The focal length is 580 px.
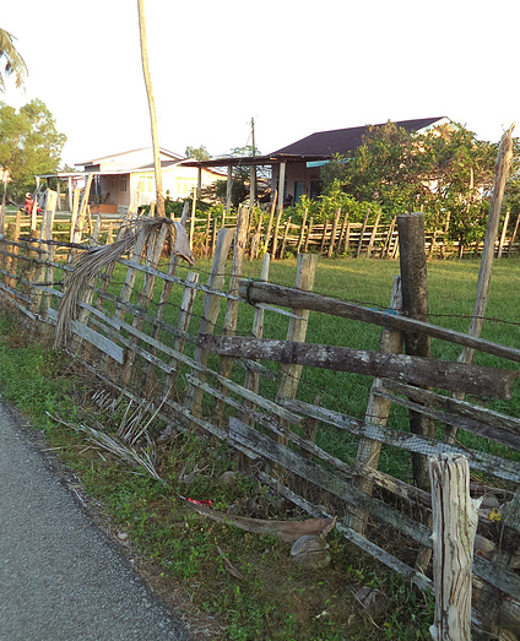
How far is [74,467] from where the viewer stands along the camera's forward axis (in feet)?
15.3

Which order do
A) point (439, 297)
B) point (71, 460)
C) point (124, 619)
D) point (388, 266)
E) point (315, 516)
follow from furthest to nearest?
point (388, 266) > point (439, 297) > point (71, 460) > point (315, 516) > point (124, 619)

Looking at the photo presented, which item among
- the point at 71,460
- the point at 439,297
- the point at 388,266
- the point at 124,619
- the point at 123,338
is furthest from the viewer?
the point at 388,266

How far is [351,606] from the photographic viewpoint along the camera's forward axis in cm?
299

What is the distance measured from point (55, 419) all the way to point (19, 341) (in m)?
3.05

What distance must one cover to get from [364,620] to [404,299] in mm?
1693

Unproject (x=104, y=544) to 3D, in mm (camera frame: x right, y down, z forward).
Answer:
(-987, 1429, 3657)

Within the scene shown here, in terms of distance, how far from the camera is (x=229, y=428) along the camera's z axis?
4217 millimetres

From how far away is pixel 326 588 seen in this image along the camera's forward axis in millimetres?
3138

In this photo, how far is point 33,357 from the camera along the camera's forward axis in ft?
24.0

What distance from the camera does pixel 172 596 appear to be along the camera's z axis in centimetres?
318

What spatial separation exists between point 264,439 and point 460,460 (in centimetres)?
181

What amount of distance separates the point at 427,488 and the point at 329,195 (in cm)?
1936

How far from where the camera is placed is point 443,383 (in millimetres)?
2924

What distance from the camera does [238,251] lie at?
4534 mm

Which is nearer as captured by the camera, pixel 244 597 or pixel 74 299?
pixel 244 597

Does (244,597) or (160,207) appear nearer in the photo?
(244,597)

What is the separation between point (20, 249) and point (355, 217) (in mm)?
11983

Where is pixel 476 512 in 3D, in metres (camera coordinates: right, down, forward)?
(0.89, 0.79, 2.35)

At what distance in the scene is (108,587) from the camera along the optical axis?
127 inches

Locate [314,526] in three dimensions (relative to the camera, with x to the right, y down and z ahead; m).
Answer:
(0.33, 1.26, 3.49)

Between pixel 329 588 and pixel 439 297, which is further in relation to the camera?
pixel 439 297

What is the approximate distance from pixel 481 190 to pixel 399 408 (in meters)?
18.4
